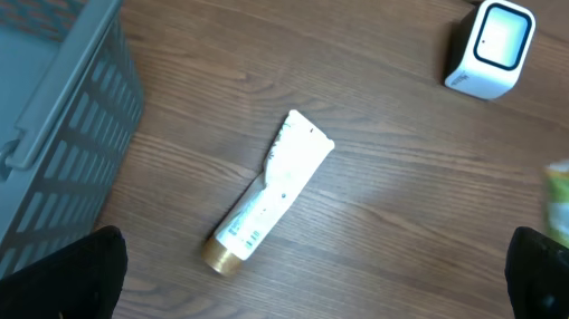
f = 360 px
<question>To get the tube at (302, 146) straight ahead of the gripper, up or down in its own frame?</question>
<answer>down</answer>
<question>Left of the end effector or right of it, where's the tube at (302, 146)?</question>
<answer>left</answer>
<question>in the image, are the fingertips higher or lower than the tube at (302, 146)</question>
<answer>lower</answer>
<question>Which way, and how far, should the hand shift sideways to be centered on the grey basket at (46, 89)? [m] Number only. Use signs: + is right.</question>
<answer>-0.143</answer>
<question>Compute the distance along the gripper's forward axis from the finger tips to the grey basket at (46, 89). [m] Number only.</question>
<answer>0.111</answer>
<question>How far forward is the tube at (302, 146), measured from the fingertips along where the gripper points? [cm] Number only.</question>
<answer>33.1</answer>
